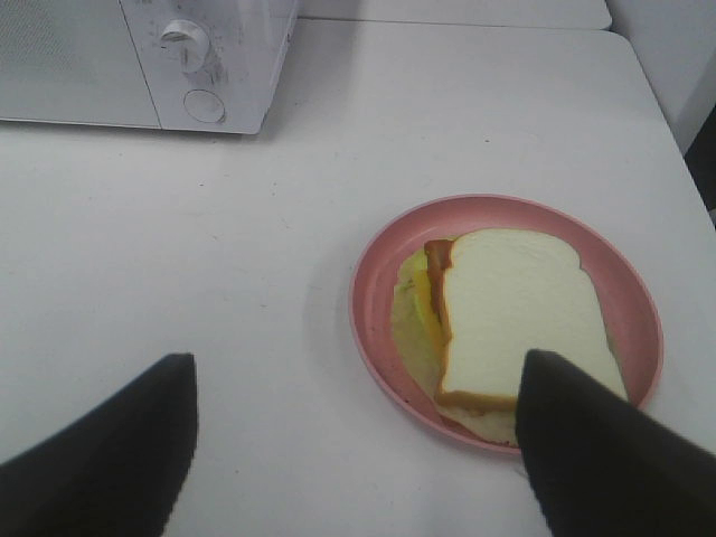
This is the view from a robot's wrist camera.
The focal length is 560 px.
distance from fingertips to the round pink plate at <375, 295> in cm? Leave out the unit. 29.7
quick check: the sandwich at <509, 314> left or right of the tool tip right
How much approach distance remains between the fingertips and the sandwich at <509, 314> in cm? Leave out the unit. 21.7
